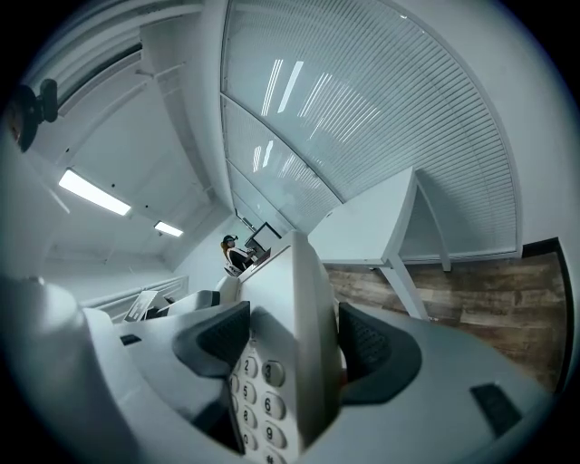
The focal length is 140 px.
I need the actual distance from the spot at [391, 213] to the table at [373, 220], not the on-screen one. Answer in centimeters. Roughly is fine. Around 8 cm, point to point.
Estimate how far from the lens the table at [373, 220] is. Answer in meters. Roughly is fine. Depth: 0.48 m.
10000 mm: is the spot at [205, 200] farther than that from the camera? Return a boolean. False
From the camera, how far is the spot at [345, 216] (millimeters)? Looks like 783 mm.
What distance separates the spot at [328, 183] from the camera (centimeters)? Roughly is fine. The spot at [328, 183] sits about 106 cm away.
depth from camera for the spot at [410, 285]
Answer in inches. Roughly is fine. Estimated at 13 in.
